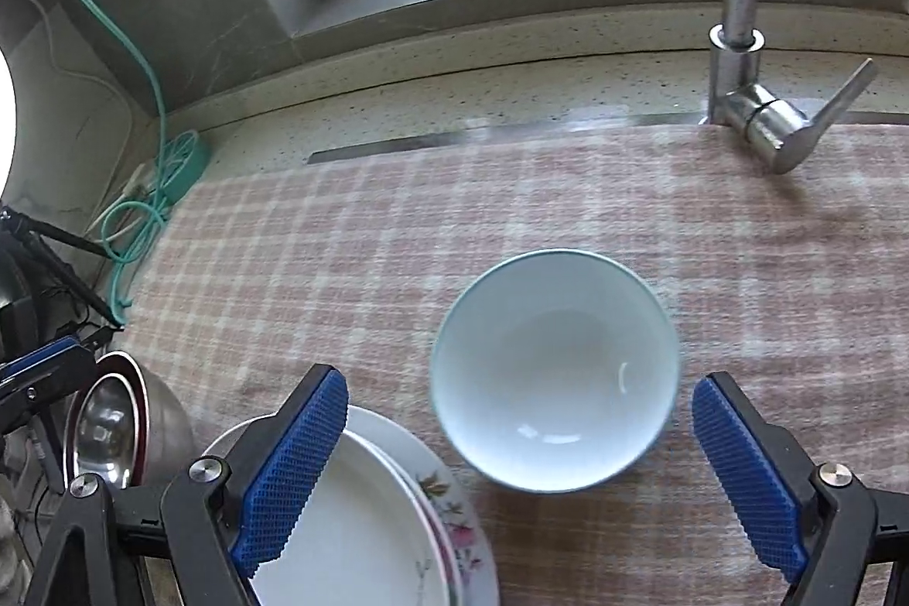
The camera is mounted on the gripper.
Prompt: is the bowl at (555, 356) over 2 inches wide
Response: yes

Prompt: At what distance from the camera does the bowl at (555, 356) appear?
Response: around 23.6 centimeters

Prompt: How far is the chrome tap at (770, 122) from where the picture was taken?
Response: around 26.2 centimeters

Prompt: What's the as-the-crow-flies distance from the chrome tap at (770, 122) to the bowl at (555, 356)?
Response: around 19.4 centimeters

